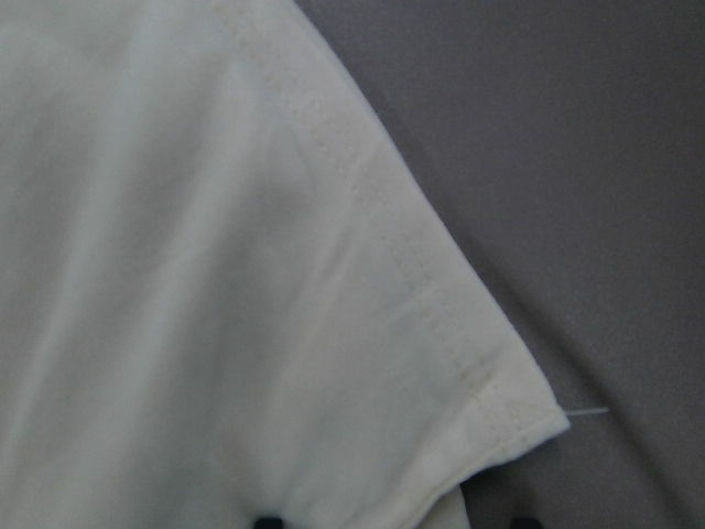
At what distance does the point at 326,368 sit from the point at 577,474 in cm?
7.5

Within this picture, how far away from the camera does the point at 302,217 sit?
0.457 feet

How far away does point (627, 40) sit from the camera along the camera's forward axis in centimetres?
14.9

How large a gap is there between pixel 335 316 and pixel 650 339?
0.089m

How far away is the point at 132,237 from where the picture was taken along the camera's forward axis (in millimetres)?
136

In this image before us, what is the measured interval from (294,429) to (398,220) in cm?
6.2

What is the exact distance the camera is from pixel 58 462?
0.131m

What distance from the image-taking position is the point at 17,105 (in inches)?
5.42

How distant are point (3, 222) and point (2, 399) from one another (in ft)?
0.154

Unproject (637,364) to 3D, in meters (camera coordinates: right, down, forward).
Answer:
(0.079, 0.028, 0.142)

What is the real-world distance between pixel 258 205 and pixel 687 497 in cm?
14.3

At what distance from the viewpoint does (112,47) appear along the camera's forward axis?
0.465ft

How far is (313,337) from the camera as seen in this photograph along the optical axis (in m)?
0.136

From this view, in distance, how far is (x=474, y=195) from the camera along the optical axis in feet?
0.477

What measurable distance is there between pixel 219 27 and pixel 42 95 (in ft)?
0.170

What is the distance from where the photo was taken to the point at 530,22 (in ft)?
0.489

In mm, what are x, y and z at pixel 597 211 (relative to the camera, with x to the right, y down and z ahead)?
(69, -15, 145)

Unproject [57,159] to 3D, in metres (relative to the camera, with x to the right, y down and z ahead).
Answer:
(-0.080, -0.028, 0.137)
